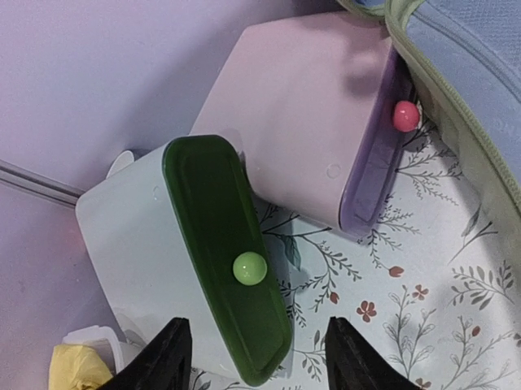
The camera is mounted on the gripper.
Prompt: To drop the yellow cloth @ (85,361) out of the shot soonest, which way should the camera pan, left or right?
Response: right

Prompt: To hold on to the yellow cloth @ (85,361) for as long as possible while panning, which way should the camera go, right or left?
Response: left

